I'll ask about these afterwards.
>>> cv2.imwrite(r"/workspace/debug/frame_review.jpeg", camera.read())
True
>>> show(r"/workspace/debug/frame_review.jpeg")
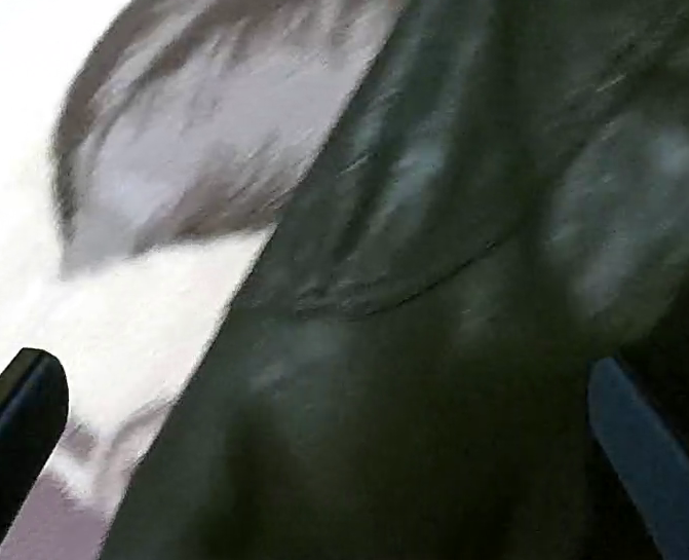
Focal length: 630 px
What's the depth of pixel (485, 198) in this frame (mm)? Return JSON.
{"value_mm": 171}
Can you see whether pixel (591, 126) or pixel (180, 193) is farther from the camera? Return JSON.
{"value": "pixel (180, 193)"}
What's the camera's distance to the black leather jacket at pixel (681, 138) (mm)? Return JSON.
{"value_mm": 148}
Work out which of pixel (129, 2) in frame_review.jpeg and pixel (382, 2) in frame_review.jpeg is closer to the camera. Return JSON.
{"value": "pixel (382, 2) in frame_review.jpeg"}
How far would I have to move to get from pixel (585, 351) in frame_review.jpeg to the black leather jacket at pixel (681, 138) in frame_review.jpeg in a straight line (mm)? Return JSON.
{"value_mm": 62}
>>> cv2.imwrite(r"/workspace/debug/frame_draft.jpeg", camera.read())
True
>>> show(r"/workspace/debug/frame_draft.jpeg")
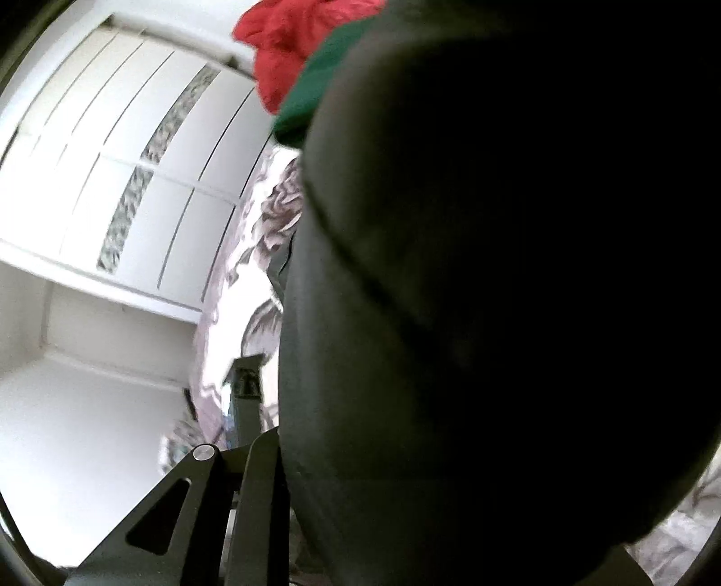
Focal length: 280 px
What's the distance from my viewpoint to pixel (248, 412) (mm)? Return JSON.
{"value_mm": 141}
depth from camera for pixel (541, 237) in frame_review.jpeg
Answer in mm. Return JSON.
{"value_mm": 164}
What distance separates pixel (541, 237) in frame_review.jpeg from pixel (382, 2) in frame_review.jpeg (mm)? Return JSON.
{"value_mm": 98}
